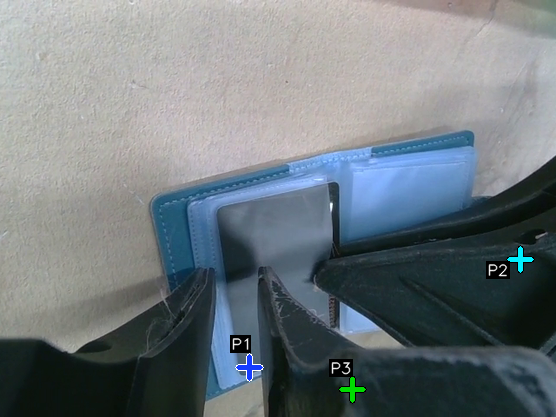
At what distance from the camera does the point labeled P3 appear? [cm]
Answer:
approx. 3.0 cm
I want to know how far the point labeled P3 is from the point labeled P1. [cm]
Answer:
approx. 16.3 cm
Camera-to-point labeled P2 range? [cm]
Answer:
approx. 13.6 cm
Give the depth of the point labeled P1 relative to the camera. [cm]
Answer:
approx. 18.0 cm
